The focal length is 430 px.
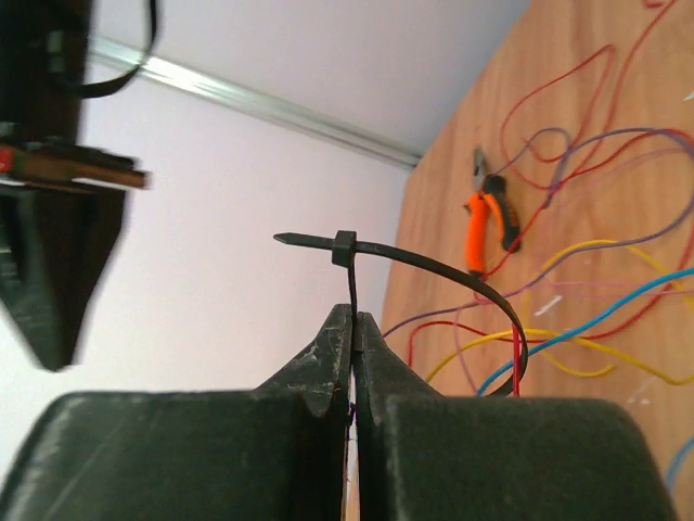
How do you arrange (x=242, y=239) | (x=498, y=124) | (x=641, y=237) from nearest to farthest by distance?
(x=641, y=237)
(x=498, y=124)
(x=242, y=239)

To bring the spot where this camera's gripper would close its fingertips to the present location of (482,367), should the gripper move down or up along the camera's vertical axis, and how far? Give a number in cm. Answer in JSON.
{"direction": "down", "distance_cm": 6.5}

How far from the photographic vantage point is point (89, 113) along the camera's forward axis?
72.6 cm

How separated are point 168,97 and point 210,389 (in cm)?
53.1

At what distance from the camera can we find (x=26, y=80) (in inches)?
6.93

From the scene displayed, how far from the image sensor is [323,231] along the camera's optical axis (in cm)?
75.0

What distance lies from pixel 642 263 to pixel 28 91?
29.9 cm

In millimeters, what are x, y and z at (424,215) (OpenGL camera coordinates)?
(104, 72, -621)

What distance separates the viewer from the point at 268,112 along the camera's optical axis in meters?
0.796

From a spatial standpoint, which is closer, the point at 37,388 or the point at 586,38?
the point at 586,38

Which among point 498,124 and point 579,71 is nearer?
point 579,71

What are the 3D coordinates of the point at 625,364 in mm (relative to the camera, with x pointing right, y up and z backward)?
(136, -50, -210)

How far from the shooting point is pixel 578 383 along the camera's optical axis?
0.236 metres

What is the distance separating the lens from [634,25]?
0.280m

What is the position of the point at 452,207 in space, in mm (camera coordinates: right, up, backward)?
(121, 69, -517)

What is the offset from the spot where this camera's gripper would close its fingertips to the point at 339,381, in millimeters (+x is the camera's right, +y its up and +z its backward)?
(-2, -5, 65)

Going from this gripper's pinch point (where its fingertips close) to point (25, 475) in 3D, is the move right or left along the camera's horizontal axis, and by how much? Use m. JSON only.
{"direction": "left", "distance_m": 0.023}

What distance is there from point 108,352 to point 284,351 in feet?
0.815

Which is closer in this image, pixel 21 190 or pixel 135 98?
pixel 21 190

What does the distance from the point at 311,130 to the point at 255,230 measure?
235 mm

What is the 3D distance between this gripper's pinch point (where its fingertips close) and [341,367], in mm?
58

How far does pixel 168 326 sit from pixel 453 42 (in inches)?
23.20

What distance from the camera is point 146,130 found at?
737 mm

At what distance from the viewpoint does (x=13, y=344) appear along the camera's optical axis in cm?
57.2

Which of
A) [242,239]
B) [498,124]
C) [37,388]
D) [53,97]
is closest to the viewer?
[53,97]

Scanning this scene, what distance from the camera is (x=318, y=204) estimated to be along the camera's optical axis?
2.520ft

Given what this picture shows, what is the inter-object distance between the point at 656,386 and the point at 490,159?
0.307m
